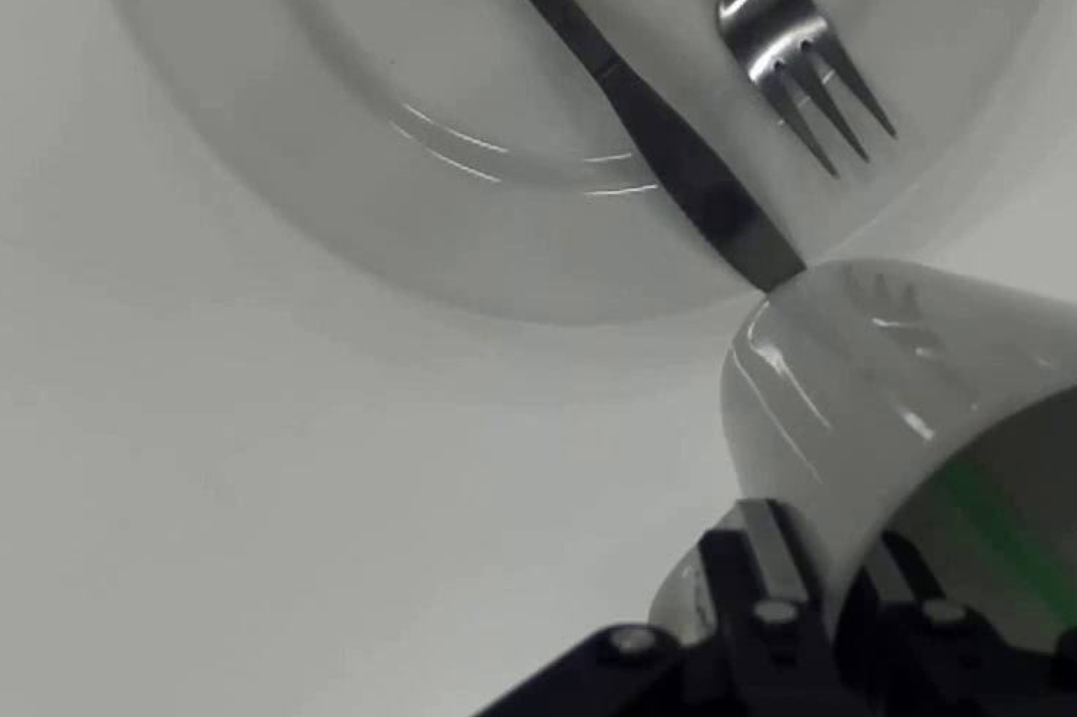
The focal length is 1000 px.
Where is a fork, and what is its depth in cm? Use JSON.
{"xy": [771, 21], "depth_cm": 27.7}
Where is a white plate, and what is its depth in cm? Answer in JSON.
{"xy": [376, 82], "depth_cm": 28.7}
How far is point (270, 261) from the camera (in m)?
0.318
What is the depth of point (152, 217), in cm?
31.4
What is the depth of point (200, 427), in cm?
34.4
